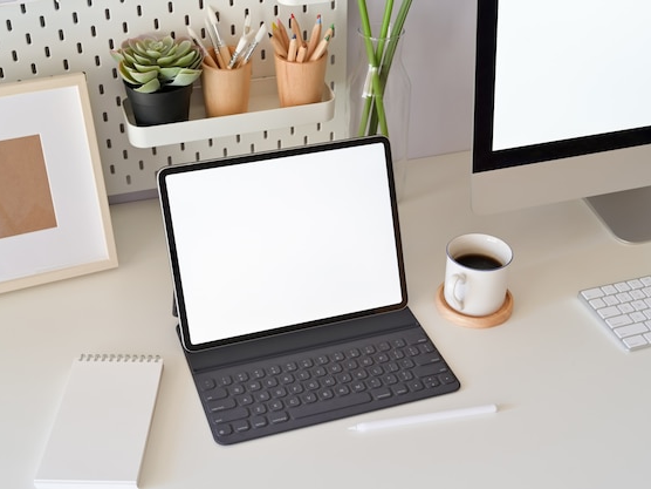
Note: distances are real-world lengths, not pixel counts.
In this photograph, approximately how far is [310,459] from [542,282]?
0.42 metres

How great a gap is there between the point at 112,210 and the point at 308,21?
380 mm

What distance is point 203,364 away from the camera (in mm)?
931

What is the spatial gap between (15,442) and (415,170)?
73 centimetres

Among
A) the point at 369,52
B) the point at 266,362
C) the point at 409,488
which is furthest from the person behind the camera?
the point at 369,52

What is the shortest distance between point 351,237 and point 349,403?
204 mm

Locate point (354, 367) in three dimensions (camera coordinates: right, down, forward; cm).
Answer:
(3, 14, 93)

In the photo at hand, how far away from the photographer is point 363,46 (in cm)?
112

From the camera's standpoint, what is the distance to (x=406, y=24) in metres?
1.24

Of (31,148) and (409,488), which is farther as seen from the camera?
(31,148)

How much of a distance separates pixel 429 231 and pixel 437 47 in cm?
30

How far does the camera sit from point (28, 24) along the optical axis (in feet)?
3.39

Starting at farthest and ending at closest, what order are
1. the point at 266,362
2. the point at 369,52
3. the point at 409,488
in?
the point at 369,52 → the point at 266,362 → the point at 409,488

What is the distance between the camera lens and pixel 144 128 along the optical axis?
104cm

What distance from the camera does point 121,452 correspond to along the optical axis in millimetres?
814

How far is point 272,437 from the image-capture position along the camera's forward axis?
2.78 feet

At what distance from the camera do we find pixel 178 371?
93 centimetres

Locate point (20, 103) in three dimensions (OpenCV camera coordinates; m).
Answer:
(-0.35, -0.16, 0.98)

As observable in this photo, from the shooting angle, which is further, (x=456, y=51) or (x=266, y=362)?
(x=456, y=51)

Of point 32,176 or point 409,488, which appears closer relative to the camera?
point 409,488

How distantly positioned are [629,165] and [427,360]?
0.39m

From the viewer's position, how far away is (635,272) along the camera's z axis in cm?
110

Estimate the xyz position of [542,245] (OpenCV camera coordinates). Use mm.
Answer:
(295, 2, 1150)
